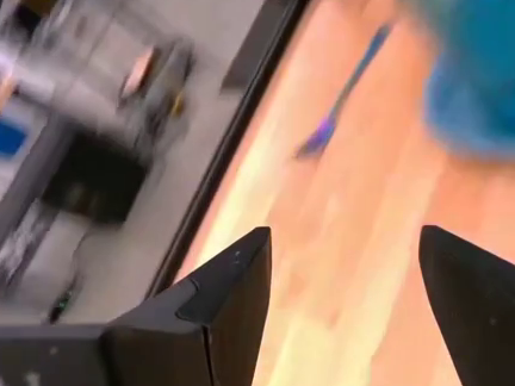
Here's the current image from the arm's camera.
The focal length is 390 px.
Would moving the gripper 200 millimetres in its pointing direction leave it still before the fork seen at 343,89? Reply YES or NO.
YES
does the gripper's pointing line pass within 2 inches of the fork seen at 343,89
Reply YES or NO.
YES
